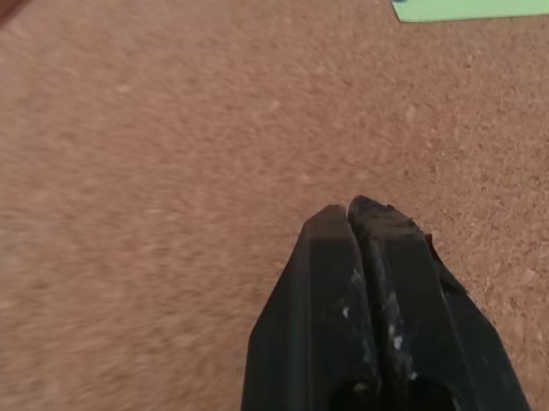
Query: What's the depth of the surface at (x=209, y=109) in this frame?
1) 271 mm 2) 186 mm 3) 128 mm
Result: 2) 186 mm
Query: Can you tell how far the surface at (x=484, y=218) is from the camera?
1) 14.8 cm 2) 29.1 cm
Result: 1) 14.8 cm
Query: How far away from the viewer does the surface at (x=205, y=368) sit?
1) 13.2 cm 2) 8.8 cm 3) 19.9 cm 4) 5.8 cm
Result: 1) 13.2 cm
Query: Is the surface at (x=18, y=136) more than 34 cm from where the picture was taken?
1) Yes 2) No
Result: 2) No
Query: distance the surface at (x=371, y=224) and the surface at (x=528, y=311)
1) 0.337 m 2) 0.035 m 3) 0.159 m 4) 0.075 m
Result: 4) 0.075 m
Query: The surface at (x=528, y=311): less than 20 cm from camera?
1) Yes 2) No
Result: 1) Yes
